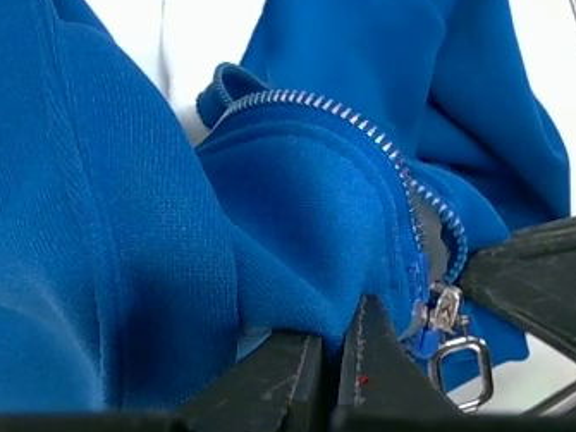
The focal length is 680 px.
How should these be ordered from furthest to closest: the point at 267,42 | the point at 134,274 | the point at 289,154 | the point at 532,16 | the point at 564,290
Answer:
1. the point at 532,16
2. the point at 267,42
3. the point at 564,290
4. the point at 289,154
5. the point at 134,274

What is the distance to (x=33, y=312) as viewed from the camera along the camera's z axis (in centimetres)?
12.2

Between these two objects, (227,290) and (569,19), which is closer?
(227,290)

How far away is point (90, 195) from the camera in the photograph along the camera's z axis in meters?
0.114

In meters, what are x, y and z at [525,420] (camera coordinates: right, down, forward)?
(0.012, 0.011, 0.033)

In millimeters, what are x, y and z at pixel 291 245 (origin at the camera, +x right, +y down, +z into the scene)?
(1, 5, 127)

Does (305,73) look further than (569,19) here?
No

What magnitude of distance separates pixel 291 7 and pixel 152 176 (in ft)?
0.946

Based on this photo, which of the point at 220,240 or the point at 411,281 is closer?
the point at 220,240

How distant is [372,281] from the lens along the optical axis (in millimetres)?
137

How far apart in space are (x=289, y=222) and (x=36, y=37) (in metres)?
0.054

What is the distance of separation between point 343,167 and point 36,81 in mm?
59

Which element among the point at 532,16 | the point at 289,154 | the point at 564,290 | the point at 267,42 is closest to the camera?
the point at 289,154

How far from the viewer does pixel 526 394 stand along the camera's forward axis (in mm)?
488

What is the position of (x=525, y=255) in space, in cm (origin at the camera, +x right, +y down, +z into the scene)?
(6.3, 1.1, 17.4)

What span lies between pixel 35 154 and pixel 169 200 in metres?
0.024

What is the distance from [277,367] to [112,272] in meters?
0.033

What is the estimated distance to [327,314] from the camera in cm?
11.5

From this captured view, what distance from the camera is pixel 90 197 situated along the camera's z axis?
114 millimetres

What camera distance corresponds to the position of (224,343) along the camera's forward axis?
118 millimetres

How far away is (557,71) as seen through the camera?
0.599 metres

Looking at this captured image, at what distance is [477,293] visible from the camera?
0.177m

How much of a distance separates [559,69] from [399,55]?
267 millimetres
